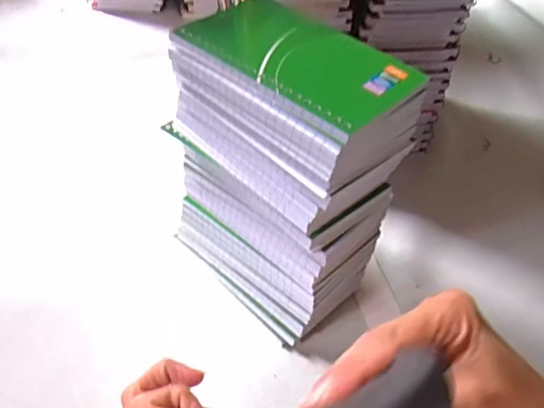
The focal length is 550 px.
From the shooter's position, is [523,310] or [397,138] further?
[523,310]

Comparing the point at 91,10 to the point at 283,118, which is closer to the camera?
the point at 283,118

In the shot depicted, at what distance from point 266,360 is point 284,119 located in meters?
0.18

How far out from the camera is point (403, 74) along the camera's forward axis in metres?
0.31

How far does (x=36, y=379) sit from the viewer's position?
36.1cm

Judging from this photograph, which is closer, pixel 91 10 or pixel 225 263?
pixel 225 263

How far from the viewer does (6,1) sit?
2.220ft

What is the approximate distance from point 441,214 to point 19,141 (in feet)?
1.30

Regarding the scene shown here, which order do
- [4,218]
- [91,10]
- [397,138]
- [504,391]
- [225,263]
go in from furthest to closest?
[91,10] → [4,218] → [225,263] → [397,138] → [504,391]

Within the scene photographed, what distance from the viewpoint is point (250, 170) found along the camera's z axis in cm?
33.7

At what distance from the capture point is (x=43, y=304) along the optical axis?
40.1cm

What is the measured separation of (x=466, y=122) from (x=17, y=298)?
47.8 cm

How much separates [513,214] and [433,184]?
74mm

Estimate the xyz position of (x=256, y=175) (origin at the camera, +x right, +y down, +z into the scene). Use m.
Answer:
(-0.010, -0.017, 0.334)

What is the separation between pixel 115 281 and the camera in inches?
16.69

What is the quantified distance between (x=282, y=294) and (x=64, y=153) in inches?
10.45

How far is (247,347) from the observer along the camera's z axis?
0.39 metres

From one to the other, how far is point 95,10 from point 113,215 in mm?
344

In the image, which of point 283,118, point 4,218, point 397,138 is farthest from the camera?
point 4,218

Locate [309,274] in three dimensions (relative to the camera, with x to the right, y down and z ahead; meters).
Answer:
(0.024, 0.046, 0.362)

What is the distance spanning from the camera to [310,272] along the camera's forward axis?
1.183ft

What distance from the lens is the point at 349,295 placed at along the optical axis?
427mm

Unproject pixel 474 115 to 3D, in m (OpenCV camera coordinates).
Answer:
(0.226, -0.099, 0.619)
